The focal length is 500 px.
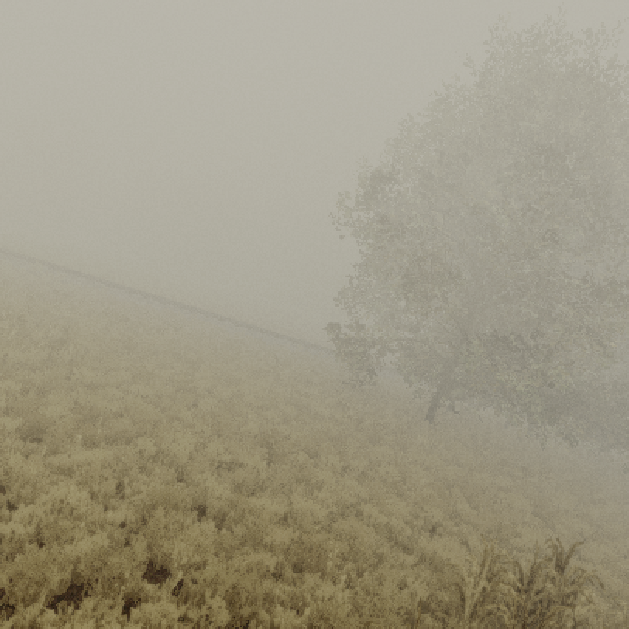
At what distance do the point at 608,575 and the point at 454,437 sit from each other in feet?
31.0

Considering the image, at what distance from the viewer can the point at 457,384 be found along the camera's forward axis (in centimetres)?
2360

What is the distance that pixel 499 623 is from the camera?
828 cm

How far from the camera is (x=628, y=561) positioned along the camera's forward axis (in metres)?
13.6

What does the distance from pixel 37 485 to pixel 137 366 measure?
8684 millimetres

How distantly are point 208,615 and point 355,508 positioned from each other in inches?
204

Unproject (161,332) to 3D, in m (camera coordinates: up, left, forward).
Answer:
(-0.78, 7.10, 22.60)

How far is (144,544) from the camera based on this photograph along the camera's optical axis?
6763 mm

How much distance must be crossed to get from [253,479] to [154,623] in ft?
15.3

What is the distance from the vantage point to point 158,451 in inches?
399

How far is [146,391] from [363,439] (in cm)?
703

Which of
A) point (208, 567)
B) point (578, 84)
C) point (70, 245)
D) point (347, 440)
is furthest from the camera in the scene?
point (70, 245)

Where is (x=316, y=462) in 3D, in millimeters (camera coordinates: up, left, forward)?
(-3750, -15, 13022)

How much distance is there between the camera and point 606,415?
25155mm

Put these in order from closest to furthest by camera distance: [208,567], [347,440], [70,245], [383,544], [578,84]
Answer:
[208,567], [383,544], [347,440], [578,84], [70,245]

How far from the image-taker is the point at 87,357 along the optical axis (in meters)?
13.9

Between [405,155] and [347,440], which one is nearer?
[347,440]

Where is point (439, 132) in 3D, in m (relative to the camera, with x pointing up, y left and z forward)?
(8.26, -5.57, 22.26)

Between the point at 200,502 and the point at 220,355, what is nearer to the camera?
the point at 200,502

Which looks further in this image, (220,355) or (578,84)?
(220,355)

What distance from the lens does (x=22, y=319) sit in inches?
601
